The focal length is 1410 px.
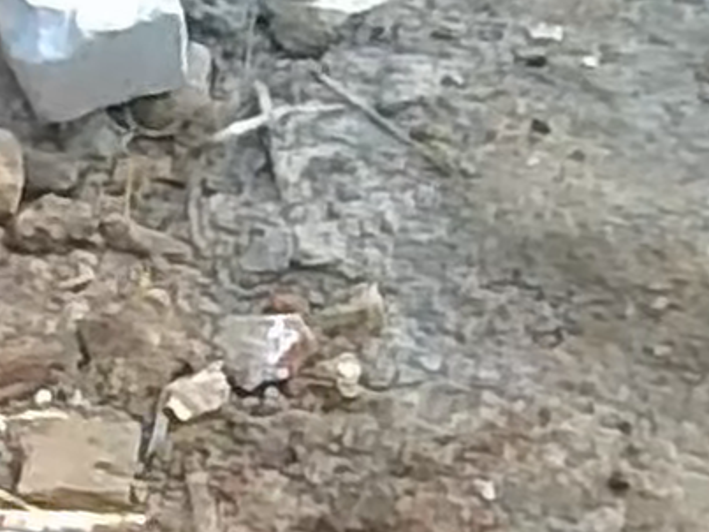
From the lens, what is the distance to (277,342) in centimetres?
114.2

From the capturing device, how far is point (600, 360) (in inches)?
43.10

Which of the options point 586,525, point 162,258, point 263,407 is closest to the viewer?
point 586,525

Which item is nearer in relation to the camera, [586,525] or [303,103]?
[586,525]

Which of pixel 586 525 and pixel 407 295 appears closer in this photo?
pixel 586 525

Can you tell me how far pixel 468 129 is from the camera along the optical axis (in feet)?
4.159

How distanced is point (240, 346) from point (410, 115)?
0.290m

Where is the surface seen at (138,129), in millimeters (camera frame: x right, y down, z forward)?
(-204, -129, 1319)

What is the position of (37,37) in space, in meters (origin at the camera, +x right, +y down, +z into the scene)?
(-0.289, -0.209, 1.267)

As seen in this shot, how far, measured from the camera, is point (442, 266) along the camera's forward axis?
1.174 metres

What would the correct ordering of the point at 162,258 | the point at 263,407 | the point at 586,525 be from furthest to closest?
the point at 162,258, the point at 263,407, the point at 586,525

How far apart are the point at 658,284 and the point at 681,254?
3.3 cm

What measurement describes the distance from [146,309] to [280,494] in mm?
209

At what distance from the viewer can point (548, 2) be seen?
138.7 cm

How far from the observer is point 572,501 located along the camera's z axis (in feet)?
3.334

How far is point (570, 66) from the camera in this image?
4.285 ft

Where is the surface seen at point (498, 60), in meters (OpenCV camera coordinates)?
(0.131, -0.189, 1.327)

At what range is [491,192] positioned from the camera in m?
1.205

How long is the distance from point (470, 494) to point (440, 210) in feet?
0.912

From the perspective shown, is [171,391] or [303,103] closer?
[171,391]

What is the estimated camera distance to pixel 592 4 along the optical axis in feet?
4.511

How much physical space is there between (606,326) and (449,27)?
39.3 cm

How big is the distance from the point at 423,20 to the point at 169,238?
0.343m
